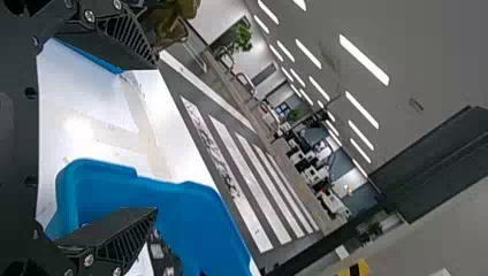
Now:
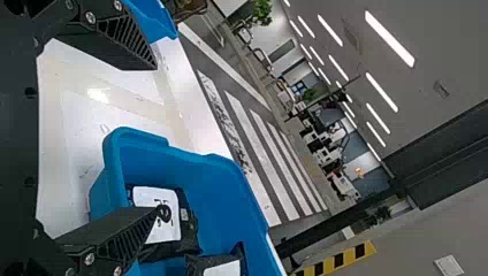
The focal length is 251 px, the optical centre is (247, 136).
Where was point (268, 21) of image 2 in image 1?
[249, 47]
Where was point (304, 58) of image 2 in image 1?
[286, 80]
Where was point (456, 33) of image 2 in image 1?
[423, 53]
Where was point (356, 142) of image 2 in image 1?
[342, 159]
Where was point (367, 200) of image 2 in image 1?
[358, 217]
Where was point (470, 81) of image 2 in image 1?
[441, 95]
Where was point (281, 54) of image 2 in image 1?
[263, 78]
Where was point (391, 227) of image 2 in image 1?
[384, 243]
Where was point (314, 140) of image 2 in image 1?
[301, 160]
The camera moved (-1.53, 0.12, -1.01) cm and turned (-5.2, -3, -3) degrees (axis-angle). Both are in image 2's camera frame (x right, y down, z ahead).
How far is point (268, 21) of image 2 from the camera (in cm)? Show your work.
Match in image 1: (249, 47)
Lens distortion: small
Without the rotation = (249, 47) rotated by (5.2, 3, 3) degrees = (268, 21)
Shift in x = 268 - 268 = 0 px, too small to triangulate
Depth ≈ 793.2 cm
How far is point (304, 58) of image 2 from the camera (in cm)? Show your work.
Match in image 1: (286, 80)
Lens distortion: small
Without the rotation = (286, 80) rotated by (5.2, 3, 3) degrees = (304, 57)
Shift in y = 57 - 58 = -1 px, too small to triangulate
Depth ≈ 838.0 cm
